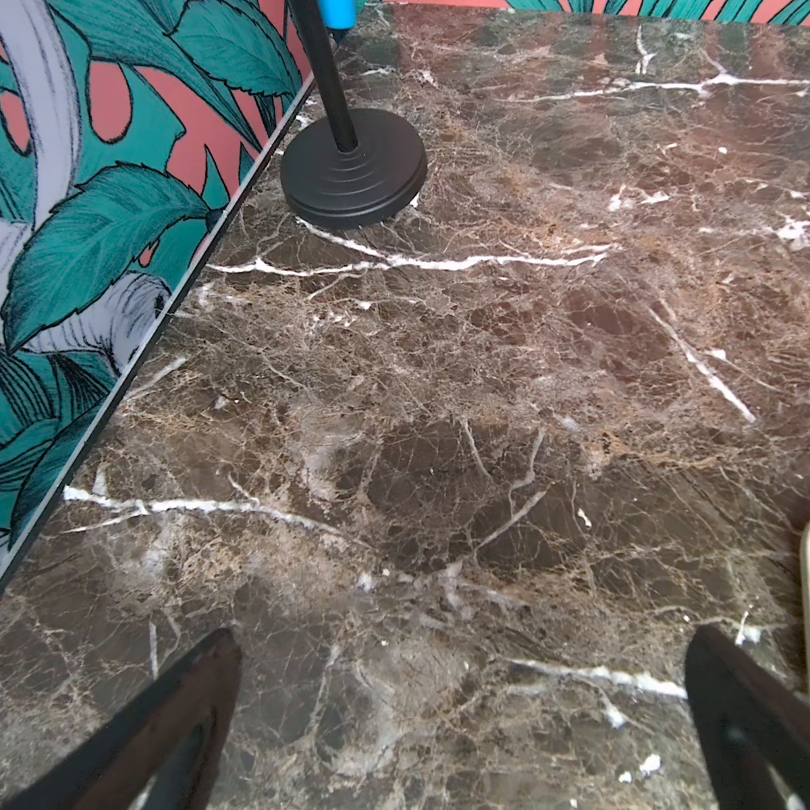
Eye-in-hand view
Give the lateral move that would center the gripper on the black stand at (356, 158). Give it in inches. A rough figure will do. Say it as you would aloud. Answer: Left: three inches.
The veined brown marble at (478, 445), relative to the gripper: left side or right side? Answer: Right.
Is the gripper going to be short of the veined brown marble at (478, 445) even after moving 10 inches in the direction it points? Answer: Nope.
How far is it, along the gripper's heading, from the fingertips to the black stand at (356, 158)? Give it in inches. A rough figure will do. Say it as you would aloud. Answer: Twelve inches.
